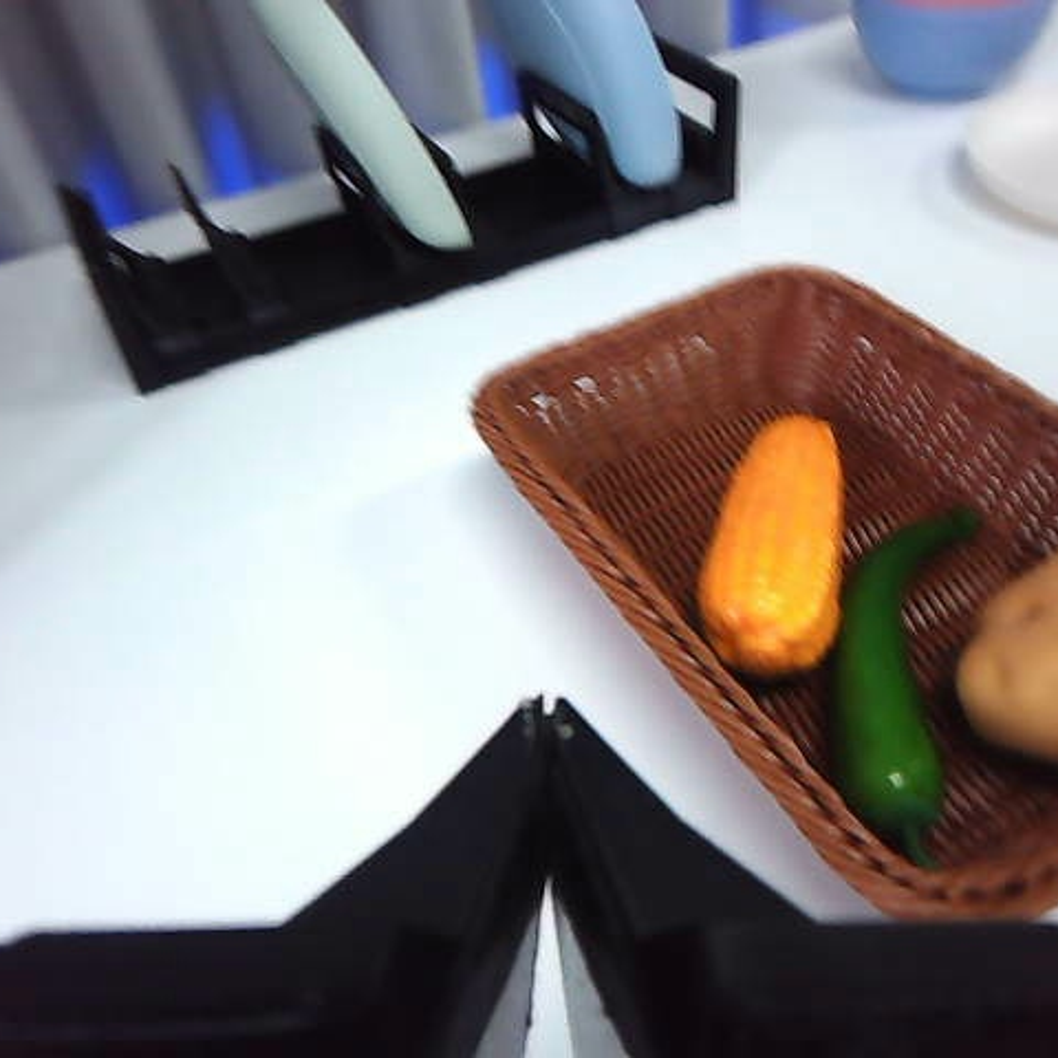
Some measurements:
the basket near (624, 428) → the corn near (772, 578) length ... 0.16 metres.
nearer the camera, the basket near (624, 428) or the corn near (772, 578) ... The corn.
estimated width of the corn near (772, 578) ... 0.05 metres.
